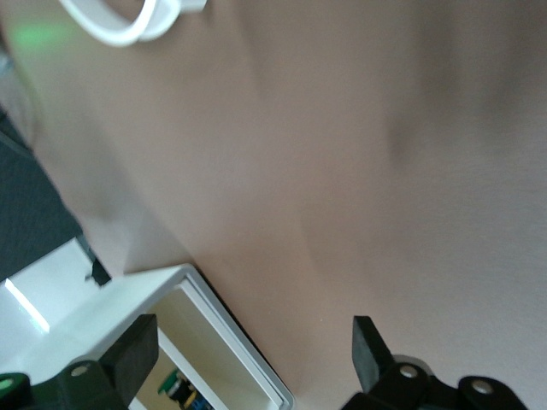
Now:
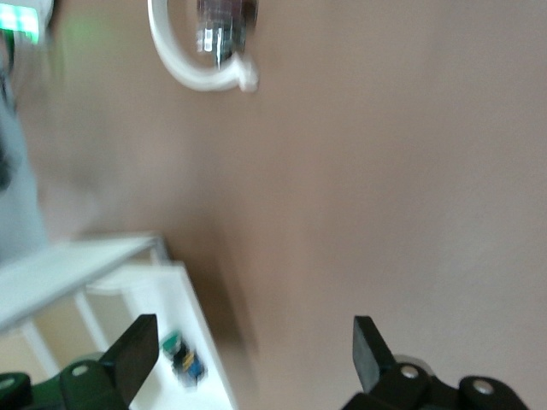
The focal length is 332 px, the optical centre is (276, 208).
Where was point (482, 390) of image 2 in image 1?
on the gripper
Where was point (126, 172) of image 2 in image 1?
[132, 191]
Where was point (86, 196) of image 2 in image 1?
[117, 226]
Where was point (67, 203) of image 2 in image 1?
[107, 235]
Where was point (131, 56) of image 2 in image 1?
[70, 39]
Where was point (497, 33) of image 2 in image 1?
out of view
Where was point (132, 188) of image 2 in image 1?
[145, 209]
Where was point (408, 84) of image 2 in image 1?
out of view
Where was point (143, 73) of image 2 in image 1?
[90, 58]
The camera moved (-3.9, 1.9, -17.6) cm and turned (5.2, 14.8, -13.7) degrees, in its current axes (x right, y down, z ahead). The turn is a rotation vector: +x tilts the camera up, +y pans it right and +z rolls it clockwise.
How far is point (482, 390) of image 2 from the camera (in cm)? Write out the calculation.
Match in image 1: it moves with the camera, so can't triangulate
Estimated depth ≈ 9.4 cm
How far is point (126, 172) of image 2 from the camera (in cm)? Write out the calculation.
Match in image 1: (132, 191)
Lens distortion: small
With the camera's turn undone = (132, 191) rotated by (-5.2, -14.8, 13.7) degrees = (23, 170)
Shift in x = 23 - 126 = -103 px
Pixels from centre = 23 - 276 = -253 px
Depth = (focal length * move right - pixels from centre * move ahead) / shift = (332 * (-3.9) - (-253) * (-17.6)) / (-103) = (-1294.8 - 4452.8) / (-103) = -5747.6 / (-103) = 55.8 cm
